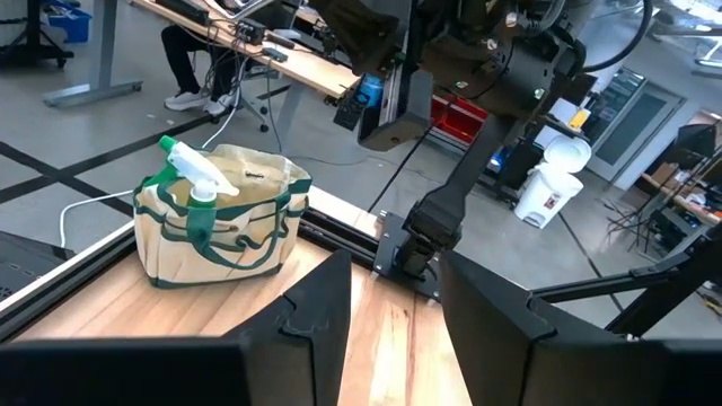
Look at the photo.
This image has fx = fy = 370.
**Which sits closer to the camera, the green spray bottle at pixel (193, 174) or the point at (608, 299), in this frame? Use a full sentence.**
The nearer to the camera, of the green spray bottle at pixel (193, 174) and the point at (608, 299), is the green spray bottle at pixel (193, 174).

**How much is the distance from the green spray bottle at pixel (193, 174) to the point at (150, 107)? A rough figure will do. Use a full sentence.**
The estimated distance from the point at (150, 107) to the green spray bottle at pixel (193, 174) is 2.6 m.

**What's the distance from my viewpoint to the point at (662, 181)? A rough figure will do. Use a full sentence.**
As far as I can tell, the point at (662, 181) is 4.7 m from the camera.

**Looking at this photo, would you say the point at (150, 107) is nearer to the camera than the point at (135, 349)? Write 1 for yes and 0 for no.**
0

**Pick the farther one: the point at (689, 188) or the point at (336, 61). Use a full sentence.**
Comparing the point at (689, 188) with the point at (336, 61), the object at greater depth is the point at (689, 188).

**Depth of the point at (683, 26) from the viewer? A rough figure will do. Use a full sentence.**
Relative to the camera, the point at (683, 26) sits at a depth of 4.6 m.

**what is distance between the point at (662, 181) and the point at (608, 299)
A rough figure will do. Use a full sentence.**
The direct distance between the point at (662, 181) and the point at (608, 299) works out to 2.7 m.

